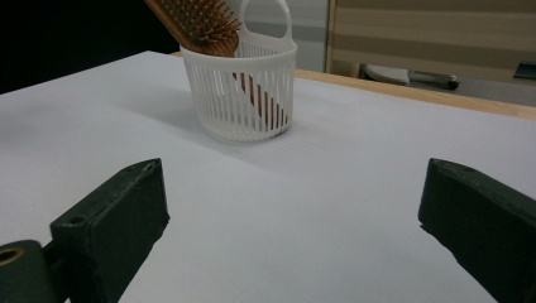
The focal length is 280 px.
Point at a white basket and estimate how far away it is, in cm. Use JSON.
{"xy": [243, 85], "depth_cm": 27.4}
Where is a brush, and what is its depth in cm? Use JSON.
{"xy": [200, 22], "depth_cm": 29.4}
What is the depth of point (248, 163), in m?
0.280
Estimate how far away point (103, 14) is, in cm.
95.3
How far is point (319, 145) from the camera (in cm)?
29.9
